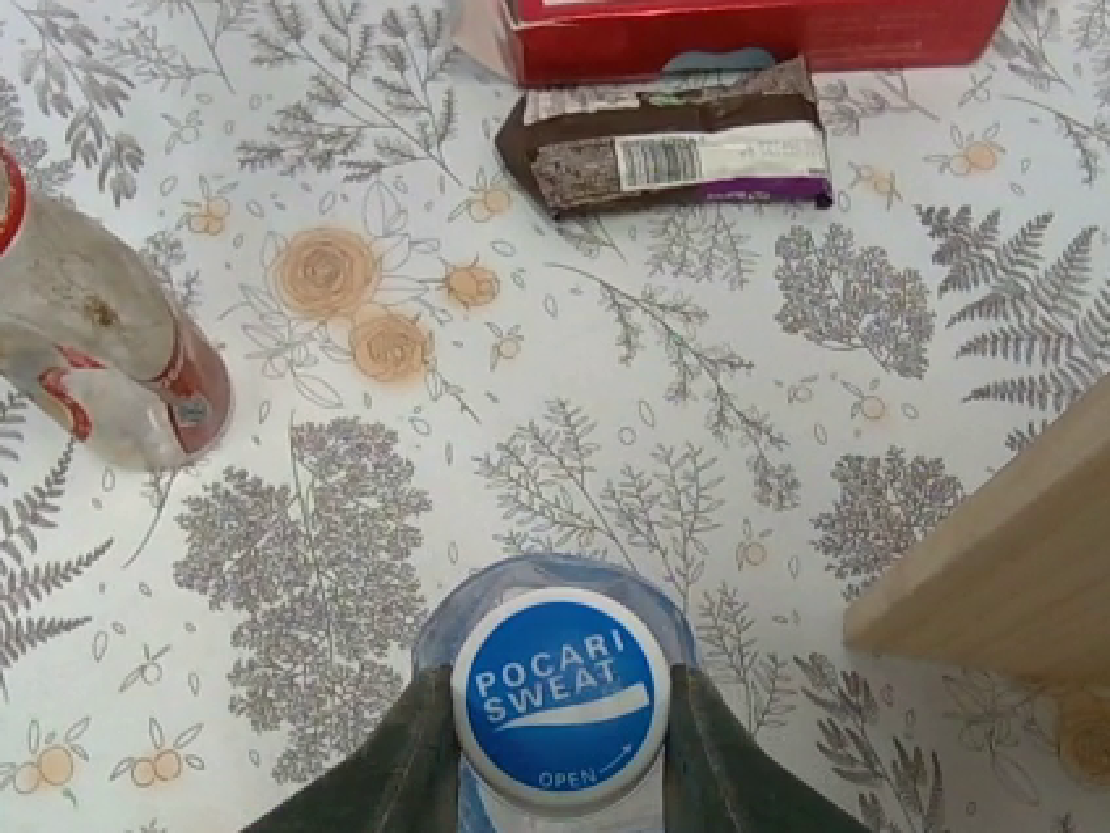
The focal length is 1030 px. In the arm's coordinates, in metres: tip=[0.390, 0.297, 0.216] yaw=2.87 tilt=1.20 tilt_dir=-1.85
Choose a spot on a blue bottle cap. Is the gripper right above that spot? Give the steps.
Blue bottle cap: pixel (561, 674)
Spot straight below the gripper: (567, 693)
Error right in the picture ≈ -0.001 m
Error up in the picture ≈ 0.001 m
Picture right, in the arm's axes = (cos(yaw), sin(yaw)) = (cos(2.87), sin(2.87)) = (-0.963, 0.268)
Picture up, in the arm's axes = (-sin(yaw), cos(yaw)) = (-0.268, -0.963)
Move = error right × picture right + error up × picture up = -0.001 × (-0.963, 0.268) + 0.001 × (-0.268, -0.963) = (0.001, -0.001) m
Target = tip + move = (0.390, 0.297) + (0.001, -0.001) = (0.391, 0.296) m
Length of the move = √(0.001² + (-0.001)²) = 0.001 m
Lined up (within 0.02 m)? 0.001 < 0.02, so yes
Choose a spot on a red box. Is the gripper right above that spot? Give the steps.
Red box: pixel (613, 1)
Spot straight below the gripper: (567, 693)
Error right in the picture ≈ 0.018 m
Error up in the picture ≈ 0.287 m
Picture right, in the arm's axes = (cos(yaw), sin(yaw)) = (cos(2.87), sin(2.87)) = (-0.963, 0.268)
Picture up, in the arm's axes = (-sin(yaw), cos(yaw)) = (-0.268, -0.963)
Move = error right × picture right + error up × picture up = 0.018 × (-0.963, 0.268) + 0.287 × (-0.268, -0.963) = (-0.094, -0.272) m
Target = tip + move = (0.390, 0.297) + (-0.094, -0.272) = (0.296, 0.025) m
Length of the move = √((-0.094)² + (-0.272)²) = 0.288 m
Lined up (within 0.02 m)? 0.288 ≥ 0.02, so no
